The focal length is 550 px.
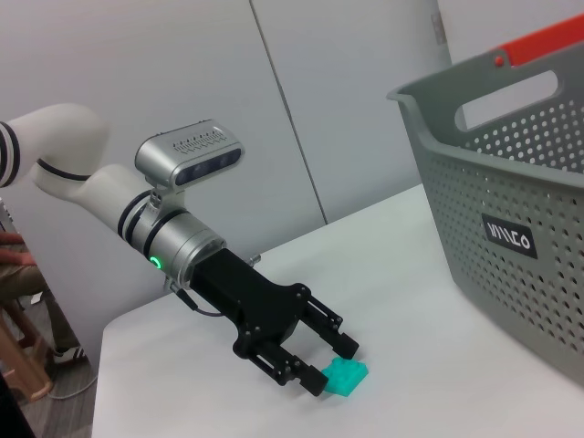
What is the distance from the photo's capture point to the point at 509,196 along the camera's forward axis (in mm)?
345

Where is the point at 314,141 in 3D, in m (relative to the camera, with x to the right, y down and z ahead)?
(0.025, -0.121, 0.842)

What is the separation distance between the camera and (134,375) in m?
0.607

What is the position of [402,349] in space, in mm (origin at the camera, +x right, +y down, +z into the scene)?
(90, 111, 477)

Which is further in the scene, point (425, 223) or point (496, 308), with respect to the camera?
point (425, 223)

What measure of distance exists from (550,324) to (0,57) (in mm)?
696

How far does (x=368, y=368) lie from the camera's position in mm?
469

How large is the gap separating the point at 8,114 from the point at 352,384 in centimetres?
57.2

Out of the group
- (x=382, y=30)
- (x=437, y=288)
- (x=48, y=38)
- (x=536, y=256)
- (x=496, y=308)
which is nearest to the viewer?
(x=536, y=256)

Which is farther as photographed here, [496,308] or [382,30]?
[382,30]

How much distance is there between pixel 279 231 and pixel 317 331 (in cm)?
39.1

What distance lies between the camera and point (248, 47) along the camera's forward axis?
0.781 metres

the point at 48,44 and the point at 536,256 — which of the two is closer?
the point at 536,256

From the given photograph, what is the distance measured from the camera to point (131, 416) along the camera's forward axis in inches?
20.98

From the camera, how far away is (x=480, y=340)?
0.452 metres

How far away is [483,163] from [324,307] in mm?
205

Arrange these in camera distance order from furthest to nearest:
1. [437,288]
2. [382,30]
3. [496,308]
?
[382,30] > [437,288] > [496,308]

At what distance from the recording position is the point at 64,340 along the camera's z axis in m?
2.871

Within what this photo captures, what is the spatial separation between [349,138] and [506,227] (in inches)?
20.07

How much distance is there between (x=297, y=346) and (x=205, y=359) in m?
0.107

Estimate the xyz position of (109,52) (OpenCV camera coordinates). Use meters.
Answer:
(-0.249, -0.223, 0.736)

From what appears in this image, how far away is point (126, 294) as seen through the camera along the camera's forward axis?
822 mm

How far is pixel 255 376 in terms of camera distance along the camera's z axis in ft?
1.706
